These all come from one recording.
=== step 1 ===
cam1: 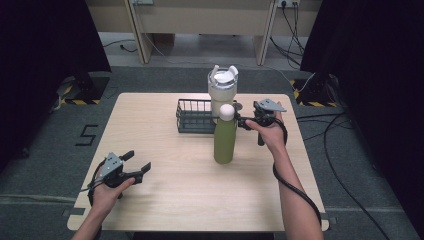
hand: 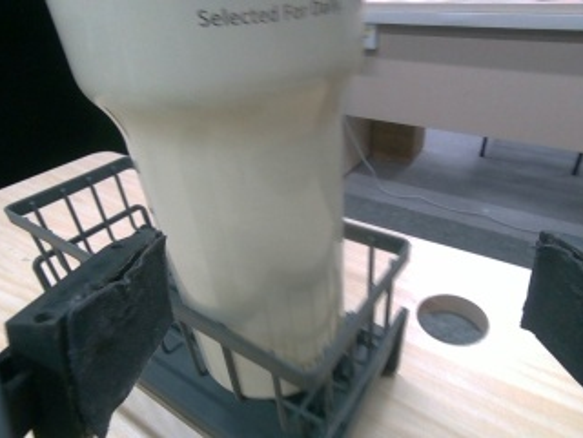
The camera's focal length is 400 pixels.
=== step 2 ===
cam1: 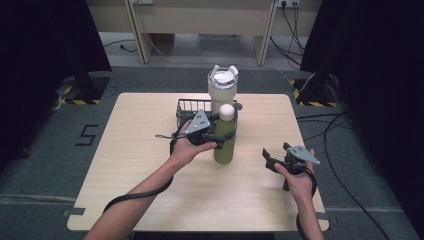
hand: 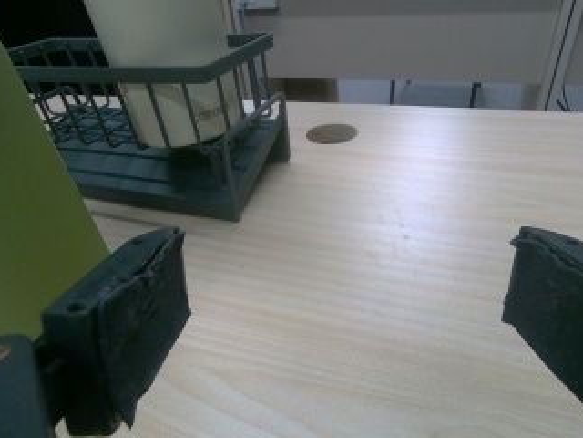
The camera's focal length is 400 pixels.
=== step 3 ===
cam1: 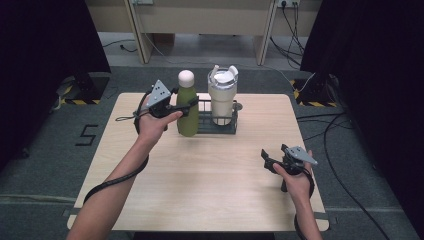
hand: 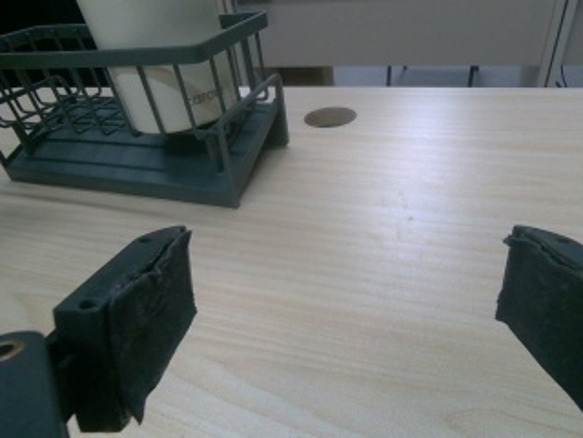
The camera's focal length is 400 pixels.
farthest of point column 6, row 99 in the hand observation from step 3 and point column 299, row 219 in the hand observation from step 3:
point column 6, row 99 in the hand observation from step 3
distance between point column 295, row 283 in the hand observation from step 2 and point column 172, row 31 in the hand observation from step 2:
6 in
